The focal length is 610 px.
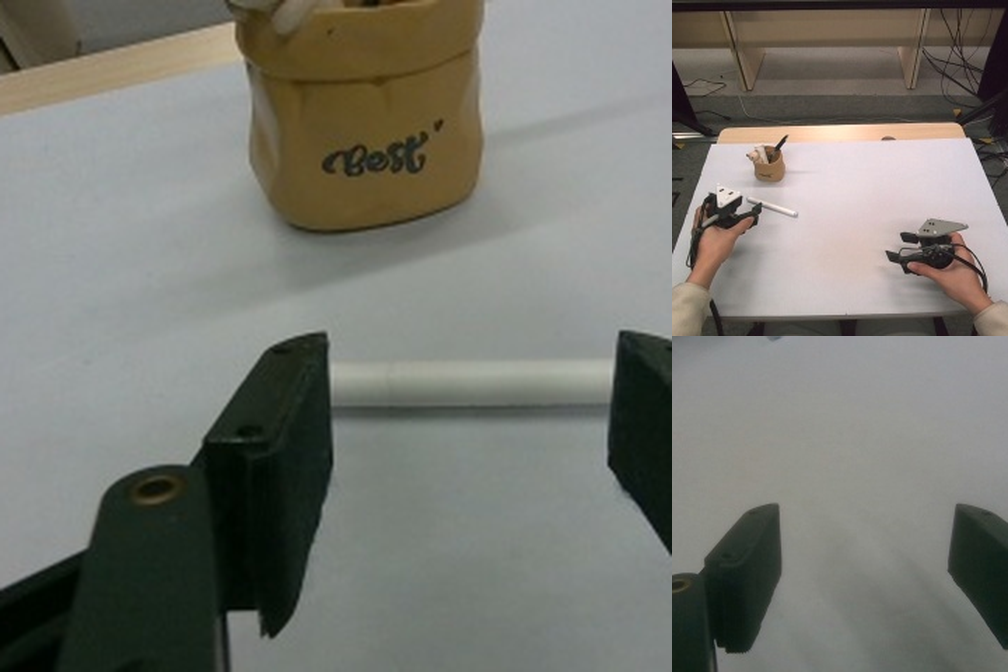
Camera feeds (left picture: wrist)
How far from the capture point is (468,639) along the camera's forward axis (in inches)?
5.06

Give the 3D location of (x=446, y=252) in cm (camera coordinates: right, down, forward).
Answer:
(3.8, -2.8, 20.4)

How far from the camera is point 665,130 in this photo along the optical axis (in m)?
0.23

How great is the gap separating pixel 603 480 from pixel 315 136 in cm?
12.7

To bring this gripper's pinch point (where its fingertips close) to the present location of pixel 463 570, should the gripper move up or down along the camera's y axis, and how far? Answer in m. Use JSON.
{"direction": "down", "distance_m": 0.048}

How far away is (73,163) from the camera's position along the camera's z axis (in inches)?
10.72

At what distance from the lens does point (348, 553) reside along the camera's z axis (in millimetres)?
146

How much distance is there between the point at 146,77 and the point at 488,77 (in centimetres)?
19.7

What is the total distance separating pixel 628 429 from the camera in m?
0.09

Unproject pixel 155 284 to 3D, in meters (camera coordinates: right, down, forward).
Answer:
(-0.060, -0.018, 0.216)

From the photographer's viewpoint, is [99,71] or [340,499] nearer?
[340,499]

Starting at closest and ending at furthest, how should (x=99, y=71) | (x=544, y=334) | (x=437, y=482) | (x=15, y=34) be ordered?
(x=437, y=482) < (x=544, y=334) < (x=99, y=71) < (x=15, y=34)

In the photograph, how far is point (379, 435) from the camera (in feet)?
0.54

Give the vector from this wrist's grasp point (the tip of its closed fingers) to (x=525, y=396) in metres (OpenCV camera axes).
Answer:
(0.024, 0.009, 0.046)

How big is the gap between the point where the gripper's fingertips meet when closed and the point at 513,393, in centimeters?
5.2

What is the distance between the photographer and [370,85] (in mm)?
170

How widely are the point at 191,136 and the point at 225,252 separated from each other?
8.1 centimetres

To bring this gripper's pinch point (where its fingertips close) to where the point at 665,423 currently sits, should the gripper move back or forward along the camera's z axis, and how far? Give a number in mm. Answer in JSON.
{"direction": "back", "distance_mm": 30}

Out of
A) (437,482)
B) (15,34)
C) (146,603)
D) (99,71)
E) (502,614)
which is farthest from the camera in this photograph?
(15,34)

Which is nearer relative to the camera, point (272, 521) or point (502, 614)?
point (272, 521)

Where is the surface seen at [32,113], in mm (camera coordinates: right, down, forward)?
(-141, -105, 306)

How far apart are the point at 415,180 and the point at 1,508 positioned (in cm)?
15.0

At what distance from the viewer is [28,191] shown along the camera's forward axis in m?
0.26

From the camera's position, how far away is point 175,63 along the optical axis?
366mm

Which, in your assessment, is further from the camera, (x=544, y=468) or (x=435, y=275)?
(x=435, y=275)

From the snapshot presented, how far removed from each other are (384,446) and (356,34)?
109 mm
